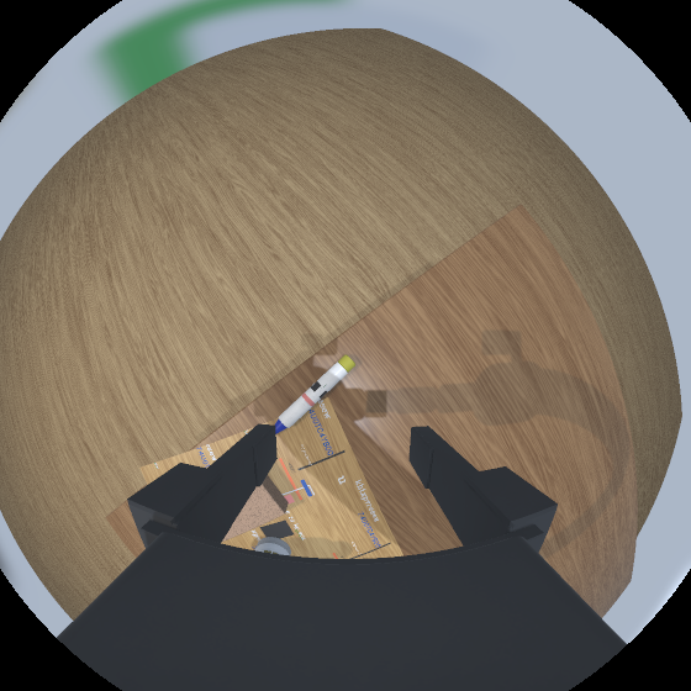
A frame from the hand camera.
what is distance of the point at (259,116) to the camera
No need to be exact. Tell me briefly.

About 50 inches from the camera.

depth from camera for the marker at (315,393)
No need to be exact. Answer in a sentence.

It's 11 inches away.

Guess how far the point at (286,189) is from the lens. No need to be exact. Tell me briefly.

Maybe 46 inches.

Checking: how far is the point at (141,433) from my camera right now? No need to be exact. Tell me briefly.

About 37 inches.

